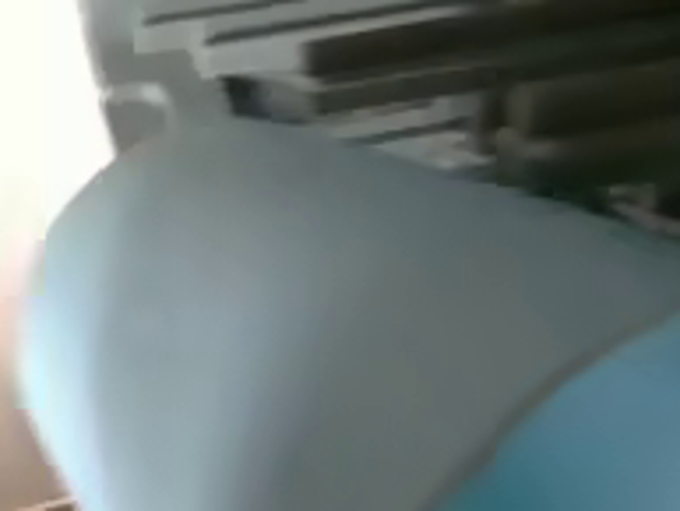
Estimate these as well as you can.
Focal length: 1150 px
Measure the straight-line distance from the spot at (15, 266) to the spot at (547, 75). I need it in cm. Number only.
67.3
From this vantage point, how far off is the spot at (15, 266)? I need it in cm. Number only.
82.2
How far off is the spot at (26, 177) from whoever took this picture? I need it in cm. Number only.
72.8
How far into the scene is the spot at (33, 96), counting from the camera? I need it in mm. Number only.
663
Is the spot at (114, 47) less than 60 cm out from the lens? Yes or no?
Yes.
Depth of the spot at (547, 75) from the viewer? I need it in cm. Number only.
20.8
